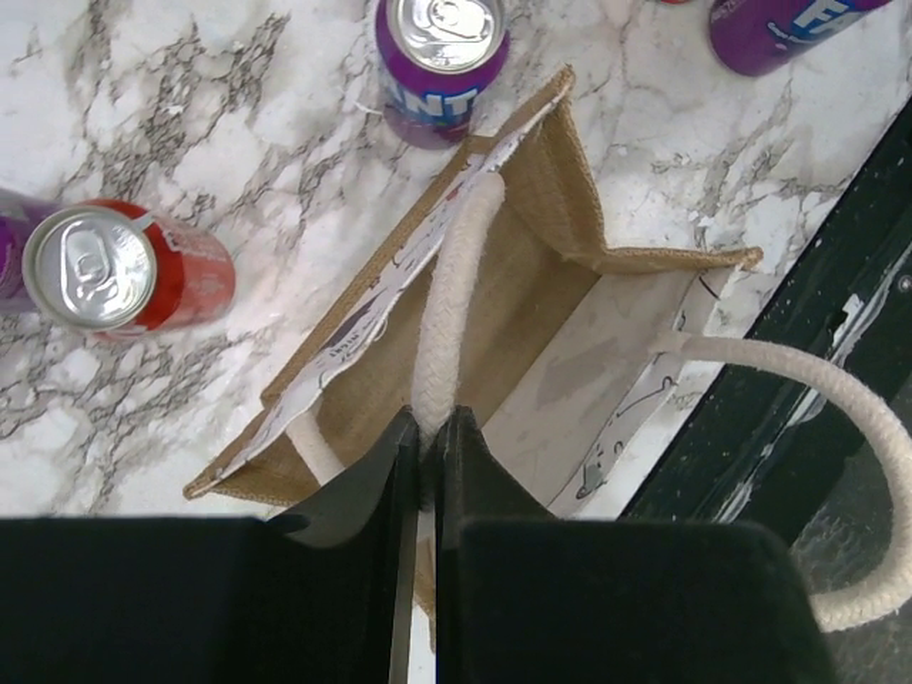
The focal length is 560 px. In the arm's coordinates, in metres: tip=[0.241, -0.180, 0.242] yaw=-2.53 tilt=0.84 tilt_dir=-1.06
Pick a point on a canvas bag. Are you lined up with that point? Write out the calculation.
Canvas bag: at (549, 252)
Going straight down, the gripper lands at: (409, 364)
Error right in the image ≈ 0.093 m
Error up in the image ≈ 0.074 m
Image right, in the arm's axes = (cos(yaw), sin(yaw)) = (cos(-2.53), sin(-2.53)) = (-0.819, -0.574)
Image up, in the arm's axes = (-sin(yaw), cos(yaw)) = (0.574, -0.819)
Move = error right · image right + error up · image up = 0.093 · (-0.819, -0.574) + 0.074 · (0.574, -0.819) = (-0.034, -0.114) m
New position = tip + move = (0.241, -0.180) + (-0.034, -0.114) = (0.207, -0.294) m
Length of the move = √((-0.034)² + (-0.114)²) = 0.119 m
Lined up (within 0.02 m)? 0.119 ≥ 0.02, so no
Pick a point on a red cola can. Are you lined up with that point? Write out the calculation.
Red cola can: at (116, 270)
Going straight down, the gripper lands at: (409, 364)
Error right in the image ≈ -0.129 m
Error up in the image ≈ 0.050 m
Image right, in the arm's axes = (cos(yaw), sin(yaw)) = (cos(-2.53), sin(-2.53)) = (-0.819, -0.574)
Image up, in the arm's axes = (-sin(yaw), cos(yaw)) = (0.574, -0.819)
Move = error right · image right + error up · image up = -0.129 · (-0.819, -0.574) + 0.050 · (0.574, -0.819) = (0.134, 0.033) m
New position = tip + move = (0.241, -0.180) + (0.134, 0.033) = (0.375, -0.147) m
Length of the move = √(0.134² + 0.033²) = 0.138 m
Lined up (within 0.02 m)? 0.138 ≥ 0.02, so no
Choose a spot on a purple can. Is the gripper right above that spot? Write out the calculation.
Purple can: at (445, 49)
Going straight down, the gripper lands at: (409, 364)
Error right in the image ≈ 0.014 m
Error up in the image ≈ 0.150 m
Image right, in the arm's axes = (cos(yaw), sin(yaw)) = (cos(-2.53), sin(-2.53)) = (-0.819, -0.574)
Image up, in the arm's axes = (-sin(yaw), cos(yaw)) = (0.574, -0.819)
Move = error right · image right + error up · image up = 0.014 · (-0.819, -0.574) + 0.150 · (0.574, -0.819) = (0.075, -0.131) m
New position = tip + move = (0.241, -0.180) + (0.075, -0.131) = (0.316, -0.311) m
Length of the move = √(0.075² + (-0.131)²) = 0.151 m
Lined up (within 0.02 m)? 0.151 ≥ 0.02, so no
